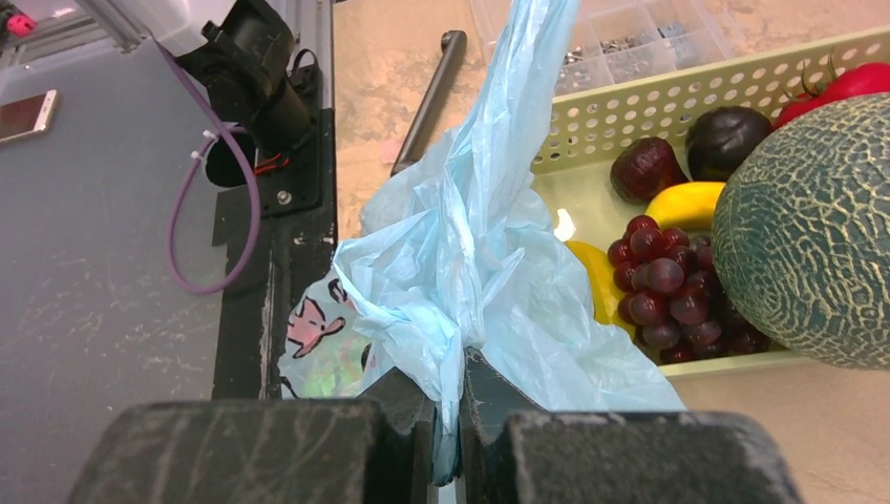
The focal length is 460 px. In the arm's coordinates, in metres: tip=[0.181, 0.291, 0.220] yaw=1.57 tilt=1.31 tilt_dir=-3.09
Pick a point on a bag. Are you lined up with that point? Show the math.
Bag: at (462, 277)
Going straight down, the gripper lands at: (447, 338)
Error right in the image: about 0.013 m
Error up in the image: about 0.001 m
Image right, in the arm's axes = (cos(yaw), sin(yaw)) = (cos(1.57), sin(1.57)) = (0.001, 1.000)
Image up, in the arm's axes = (-sin(yaw), cos(yaw)) = (-1.000, 0.001)
Move = error right * image right + error up * image up = 0.013 * (0.001, 1.000) + 0.001 * (-1.000, 0.001) = (-0.001, 0.013) m
Target = tip + move = (0.181, 0.291) + (-0.001, 0.013) = (0.180, 0.304) m
Distance to move = sqrt((-0.001)^2 + 0.013^2) = 0.013 m
Lined up (within 0.02 m)? 0.013 < 0.02, so yes
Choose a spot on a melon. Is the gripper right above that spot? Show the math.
Melon: at (802, 217)
Going straight down, the gripper lands at: (447, 338)
Error right in the image: about 0.134 m
Error up in the image: about 0.049 m
Image right, in the arm's axes = (cos(yaw), sin(yaw)) = (cos(1.57), sin(1.57)) = (0.001, 1.000)
Image up, in the arm's axes = (-sin(yaw), cos(yaw)) = (-1.000, 0.001)
Move = error right * image right + error up * image up = 0.134 * (0.001, 1.000) + 0.049 * (-1.000, 0.001) = (-0.049, 0.134) m
Target = tip + move = (0.181, 0.291) + (-0.049, 0.134) = (0.132, 0.425) m
Distance to move = sqrt((-0.049)^2 + 0.134^2) = 0.143 m
Lined up (within 0.02 m)? 0.143 >= 0.02, so no
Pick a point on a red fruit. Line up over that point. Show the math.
Red fruit: at (647, 240)
Going straight down, the gripper lands at: (447, 338)
Error right in the image: about 0.101 m
Error up in the image: about 0.096 m
Image right, in the arm's axes = (cos(yaw), sin(yaw)) = (cos(1.57), sin(1.57)) = (0.001, 1.000)
Image up, in the arm's axes = (-sin(yaw), cos(yaw)) = (-1.000, 0.001)
Move = error right * image right + error up * image up = 0.101 * (0.001, 1.000) + 0.096 * (-1.000, 0.001) = (-0.096, 0.101) m
Target = tip + move = (0.181, 0.291) + (-0.096, 0.101) = (0.085, 0.392) m
Distance to move = sqrt((-0.096)^2 + 0.101^2) = 0.139 m
Already lined up (within 0.02 m)? 0.139 >= 0.02, so no
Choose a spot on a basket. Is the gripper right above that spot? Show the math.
Basket: at (650, 107)
Going straight down, the gripper lands at: (447, 338)
Error right in the image: about 0.130 m
Error up in the image: about 0.219 m
Image right, in the arm's axes = (cos(yaw), sin(yaw)) = (cos(1.57), sin(1.57)) = (0.001, 1.000)
Image up, in the arm's axes = (-sin(yaw), cos(yaw)) = (-1.000, 0.001)
Move = error right * image right + error up * image up = 0.130 * (0.001, 1.000) + 0.219 * (-1.000, 0.001) = (-0.219, 0.130) m
Target = tip + move = (0.181, 0.291) + (-0.219, 0.130) = (-0.038, 0.421) m
Distance to move = sqrt((-0.219)^2 + 0.130^2) = 0.255 m
Lined up (within 0.02 m)? 0.255 >= 0.02, so no
